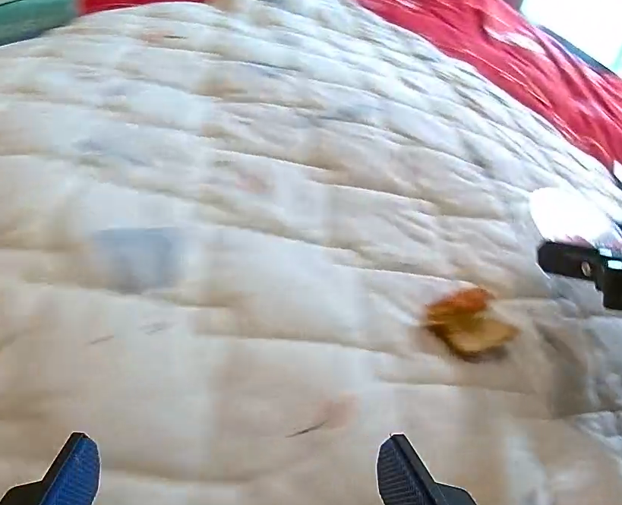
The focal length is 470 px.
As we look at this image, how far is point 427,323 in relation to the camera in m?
0.230

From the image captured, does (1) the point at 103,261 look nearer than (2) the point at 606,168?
Yes

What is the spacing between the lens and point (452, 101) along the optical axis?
1.670 feet

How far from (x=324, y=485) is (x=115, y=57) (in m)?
0.382

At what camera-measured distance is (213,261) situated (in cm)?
21.7

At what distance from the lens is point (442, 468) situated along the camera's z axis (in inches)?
6.58

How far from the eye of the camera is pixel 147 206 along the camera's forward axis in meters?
0.230

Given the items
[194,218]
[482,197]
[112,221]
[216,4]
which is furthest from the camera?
[216,4]

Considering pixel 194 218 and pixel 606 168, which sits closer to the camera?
pixel 194 218

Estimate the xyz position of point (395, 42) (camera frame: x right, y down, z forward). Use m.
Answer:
(0.132, -0.313, 0.642)

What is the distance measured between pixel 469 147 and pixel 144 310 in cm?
34.1

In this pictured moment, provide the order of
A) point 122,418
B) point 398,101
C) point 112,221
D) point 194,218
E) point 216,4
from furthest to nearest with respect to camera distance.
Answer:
1. point 216,4
2. point 398,101
3. point 194,218
4. point 112,221
5. point 122,418

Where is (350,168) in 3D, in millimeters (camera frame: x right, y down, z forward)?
(29, -59, 328)

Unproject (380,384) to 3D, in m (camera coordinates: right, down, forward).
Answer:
(0.030, 0.054, 0.191)

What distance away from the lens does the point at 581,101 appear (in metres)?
0.782

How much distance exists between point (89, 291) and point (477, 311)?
0.619 ft

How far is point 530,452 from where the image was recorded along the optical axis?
18.7 cm

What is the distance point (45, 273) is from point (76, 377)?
2.16 inches

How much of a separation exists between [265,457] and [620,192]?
57.2 centimetres

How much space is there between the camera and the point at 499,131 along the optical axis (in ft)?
1.587

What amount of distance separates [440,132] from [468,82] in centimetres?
22.6

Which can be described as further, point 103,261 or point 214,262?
point 214,262

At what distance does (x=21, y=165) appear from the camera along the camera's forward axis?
8.73 inches
